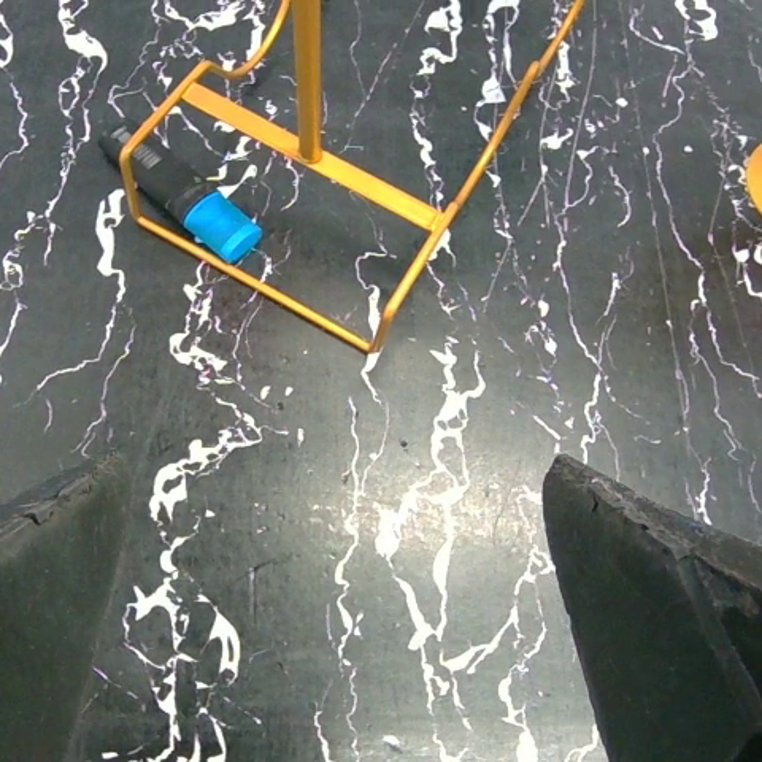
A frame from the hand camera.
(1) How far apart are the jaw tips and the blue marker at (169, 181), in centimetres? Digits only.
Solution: 26.2
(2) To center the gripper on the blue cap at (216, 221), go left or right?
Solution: left
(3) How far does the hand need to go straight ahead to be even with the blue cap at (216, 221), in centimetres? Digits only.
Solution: 21.0
